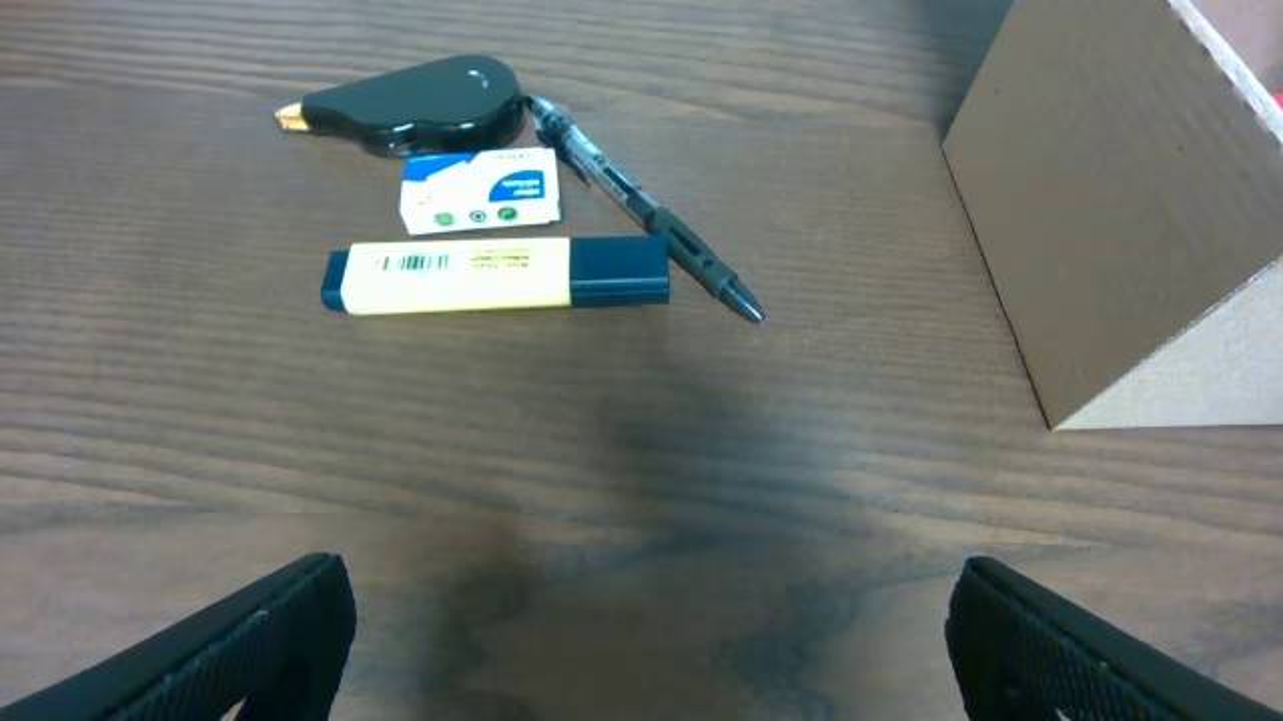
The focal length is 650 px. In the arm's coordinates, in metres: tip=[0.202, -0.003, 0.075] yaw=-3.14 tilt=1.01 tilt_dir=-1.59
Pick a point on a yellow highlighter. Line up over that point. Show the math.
Yellow highlighter: at (494, 279)
Where the gripper would land: (631, 667)
Error right in the image ≈ -0.048 m
Error up in the image ≈ 0.114 m
Image right, in the arm's axes = (cos(yaw), sin(yaw)) = (cos(-3.14), sin(-3.14)) = (-1.000, -0.002)
Image up, in the arm's axes = (-sin(yaw), cos(yaw)) = (0.002, -1.000)
Move = error right × image right + error up × image up = -0.048 × (-1.000, -0.002) + 0.114 × (0.002, -1.000) = (0.048, -0.114) m
Target = tip + move = (0.202, -0.003) + (0.048, -0.114) = (0.250, -0.117) m
Length of the move = √(0.048² + (-0.114)²) = 0.124 m
Lined up to begin with (within 0.02 m)? 0.124 ≥ 0.02, so no
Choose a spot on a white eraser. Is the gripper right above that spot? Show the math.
White eraser: at (476, 195)
Where the gripper would land: (631, 667)
Error right in the image ≈ -0.059 m
Error up in the image ≈ 0.151 m
Image right, in the arm's axes = (cos(yaw), sin(yaw)) = (cos(-3.14), sin(-3.14)) = (-1.000, -0.002)
Image up, in the arm's axes = (-sin(yaw), cos(yaw)) = (0.002, -1.000)
Move = error right × image right + error up × image up = -0.059 × (-1.000, -0.002) + 0.151 × (0.002, -1.000) = (0.059, -0.151) m
Target = tip + move = (0.202, -0.003) + (0.059, -0.151) = (0.261, -0.154) m
Length of the move = √(0.059² + (-0.151)²) = 0.162 m
Lined up (within 0.02 m)? 0.162 ≥ 0.02, so no
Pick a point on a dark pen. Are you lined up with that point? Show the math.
Dark pen: at (642, 207)
Where the gripper would land: (631, 667)
Error right in the image ≈ 0.001 m
Error up in the image ≈ 0.155 m
Image right, in the arm's axes = (cos(yaw), sin(yaw)) = (cos(-3.14), sin(-3.14)) = (-1.000, -0.002)
Image up, in the arm's axes = (-sin(yaw), cos(yaw)) = (0.002, -1.000)
Move = error right × image right + error up × image up = 0.001 × (-1.000, -0.002) + 0.155 × (0.002, -1.000) = (-0.001, -0.155) m
Target = tip + move = (0.202, -0.003) + (-0.001, -0.155) = (0.201, -0.158) m
Length of the move = √((-0.001)² + (-0.155)²) = 0.155 m
Lined up (within 0.02 m)? 0.155 ≥ 0.02, so no
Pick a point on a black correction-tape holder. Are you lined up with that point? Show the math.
Black correction-tape holder: at (428, 105)
Where the gripper would land: (631, 667)
Error right in the image ≈ -0.084 m
Error up in the image ≈ 0.197 m
Image right, in the arm's axes = (cos(yaw), sin(yaw)) = (cos(-3.14), sin(-3.14)) = (-1.000, -0.002)
Image up, in the arm's axes = (-sin(yaw), cos(yaw)) = (0.002, -1.000)
Move = error right × image right + error up × image up = -0.084 × (-1.000, -0.002) + 0.197 × (0.002, -1.000) = (0.084, -0.197) m
Target = tip + move = (0.202, -0.003) + (0.084, -0.197) = (0.286, -0.200) m
Length of the move = √(0.084² + (-0.197)²) = 0.214 m
Lined up (within 0.02 m)? 0.214 ≥ 0.02, so no
